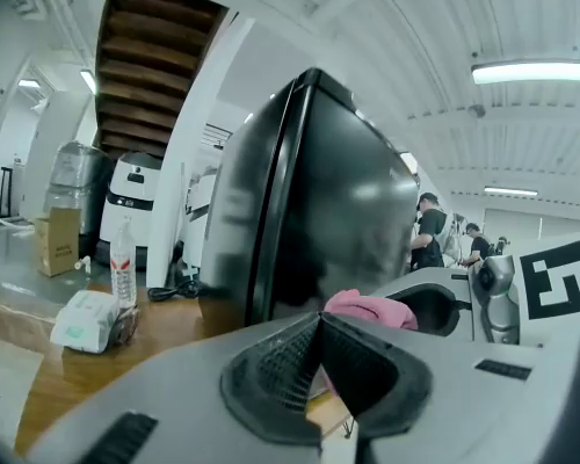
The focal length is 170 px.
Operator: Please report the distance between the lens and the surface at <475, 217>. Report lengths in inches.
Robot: 133.4 in.
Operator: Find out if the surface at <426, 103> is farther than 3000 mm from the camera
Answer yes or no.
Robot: No.
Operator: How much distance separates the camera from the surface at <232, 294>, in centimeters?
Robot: 26.4 cm.
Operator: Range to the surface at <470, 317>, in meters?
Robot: 0.084 m.
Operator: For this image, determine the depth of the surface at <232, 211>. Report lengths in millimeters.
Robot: 302 mm.
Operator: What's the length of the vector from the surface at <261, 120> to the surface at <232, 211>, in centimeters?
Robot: 16.1 cm.
